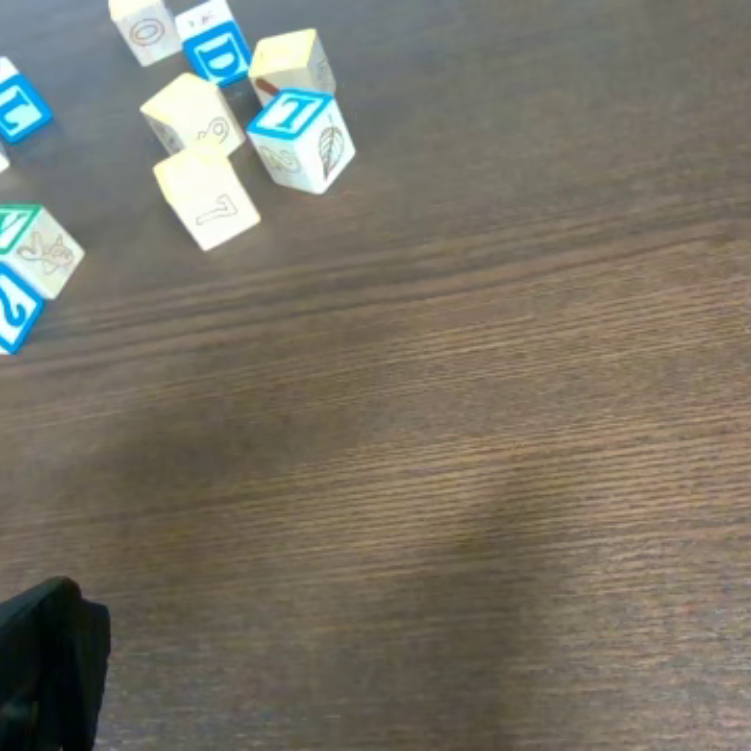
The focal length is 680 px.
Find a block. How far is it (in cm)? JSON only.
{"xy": [295, 132], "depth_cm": 28.3}
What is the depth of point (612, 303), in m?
0.235
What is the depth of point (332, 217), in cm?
29.4
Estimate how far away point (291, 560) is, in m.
0.212
